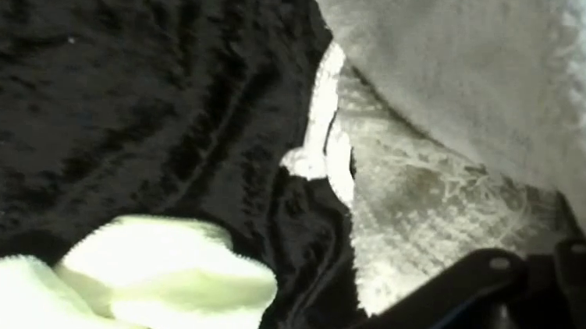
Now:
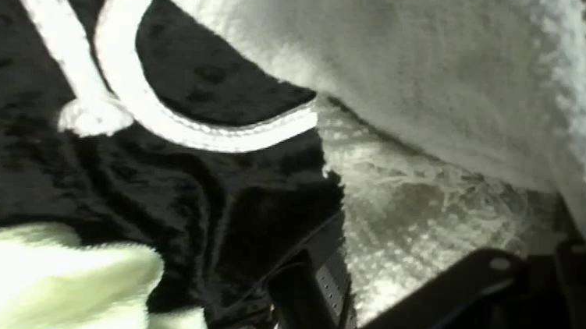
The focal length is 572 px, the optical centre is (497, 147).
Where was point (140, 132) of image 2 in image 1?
[323, 184]
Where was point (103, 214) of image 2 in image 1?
[259, 235]
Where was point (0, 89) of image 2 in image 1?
[262, 124]
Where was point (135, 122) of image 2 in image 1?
[324, 175]
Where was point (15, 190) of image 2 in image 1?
[218, 194]
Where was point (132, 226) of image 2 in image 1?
[270, 251]
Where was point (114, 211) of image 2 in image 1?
[268, 235]
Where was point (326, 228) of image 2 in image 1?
hidden
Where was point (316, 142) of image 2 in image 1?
hidden
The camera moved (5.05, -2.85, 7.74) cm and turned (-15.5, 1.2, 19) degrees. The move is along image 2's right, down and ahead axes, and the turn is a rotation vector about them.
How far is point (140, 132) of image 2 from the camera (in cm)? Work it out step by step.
Match in image 1: (323, 184)
Lens distortion: small
Corrected for the turn = (323, 184) rotated by (15.5, -1.2, -19) degrees = (305, 88)
Parallax in x = 305 - 140 = 165 px
Pixels from centre = 305 - 497 = -192 px
Depth = (focal length * move right - pixels from centre * move ahead) / parallax = (572 * 5.05 - (-192) * 7.74) / 165 = (2888.6 - (-1486.08)) / 165 = 4374.68 / 165 = 26.5 cm
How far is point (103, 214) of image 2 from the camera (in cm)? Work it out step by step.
Match in image 1: (259, 235)
Lens distortion: small
Corrected for the turn = (259, 235) rotated by (15.5, -1.2, -19) degrees = (266, 156)
Parallax in x = 266 - 103 = 163 px
Pixels from centre = 266 - 497 = -231 px
Depth = (focal length * move right - pixels from centre * move ahead) / parallax = (572 * 5.05 - (-231) * 7.74) / 163 = (2888.6 - (-1787.94)) / 163 = 4676.54 / 163 = 28.7 cm
